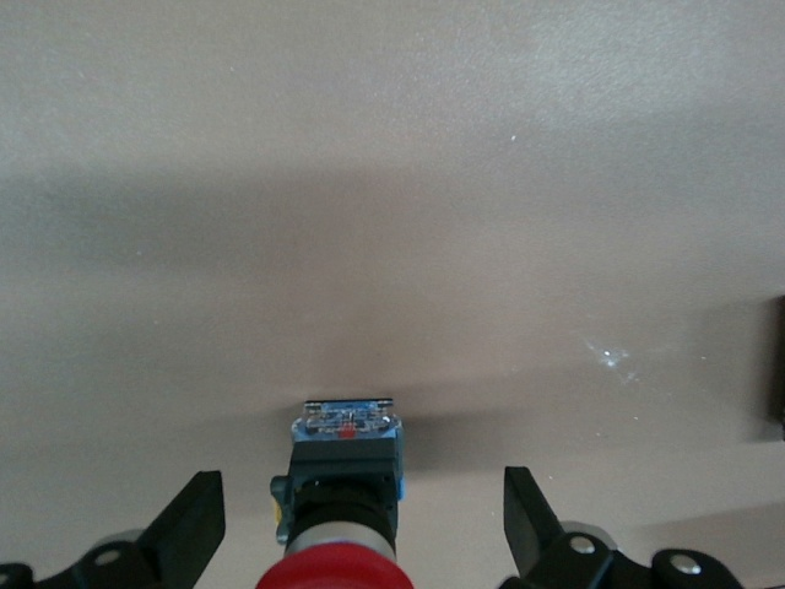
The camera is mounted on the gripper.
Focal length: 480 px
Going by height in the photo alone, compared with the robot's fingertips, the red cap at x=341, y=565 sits lower.
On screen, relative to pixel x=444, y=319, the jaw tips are lower.
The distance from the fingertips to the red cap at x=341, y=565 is 2.3 in.
